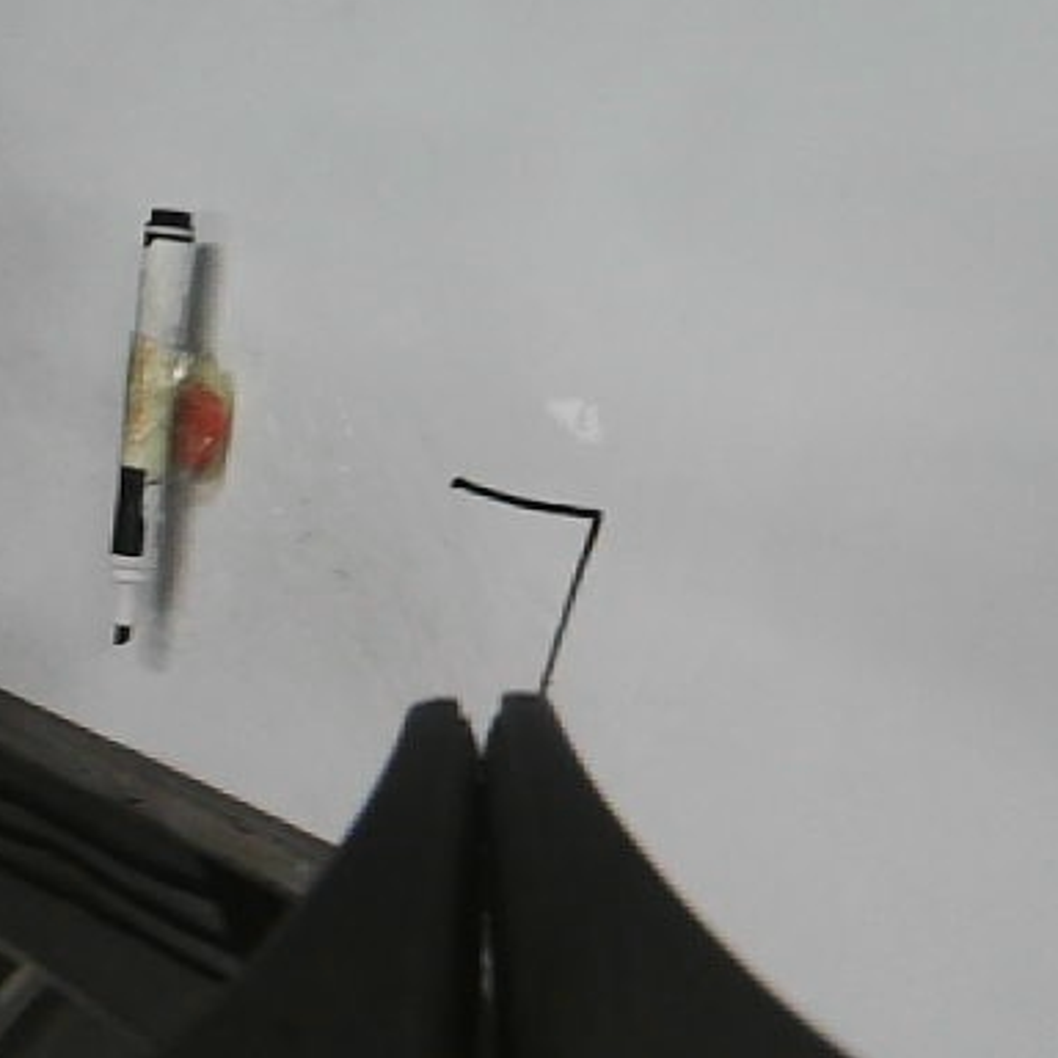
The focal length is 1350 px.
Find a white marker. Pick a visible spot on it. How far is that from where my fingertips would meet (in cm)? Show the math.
Where the fingertips would meet: at (484, 800), depth ≈ 11.7 cm
White marker: at (169, 243), depth ≈ 41.6 cm
Forward = object depth - fingertip depth = 41.6 - 11.7 = 29.9 cm
Right of the fingertips ≈ -9.5 cm
Down from the fingertips ≈ -9.1 cm
Total distance = √(forward² + right² + down²) = √(29.9² + (-9.5)² + (-9.1)²) = 32.7 cm
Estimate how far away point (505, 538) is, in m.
0.374
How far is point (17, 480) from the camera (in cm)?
49.4
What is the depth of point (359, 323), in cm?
40.4
